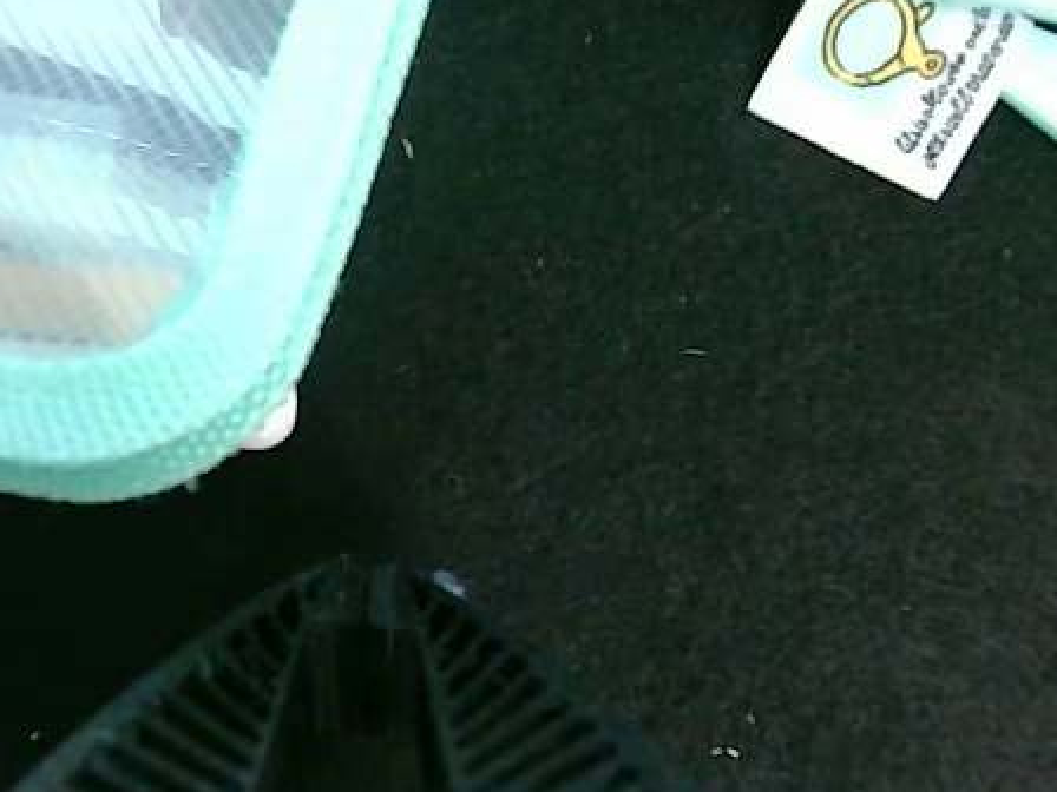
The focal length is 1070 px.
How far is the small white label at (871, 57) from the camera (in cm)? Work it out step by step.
Physical span ≈ 3.0 cm
Edges: (796, 20), (987, 113)
Apparent span = √((987 - 796)² + (113 - 20)²) = 212 px
Depth = focal length · physical span / apparent span = 1070 · 3.0 / 212 = 15.1 cm
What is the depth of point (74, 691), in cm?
14.7
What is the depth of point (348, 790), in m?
0.14
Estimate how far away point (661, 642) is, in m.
0.15
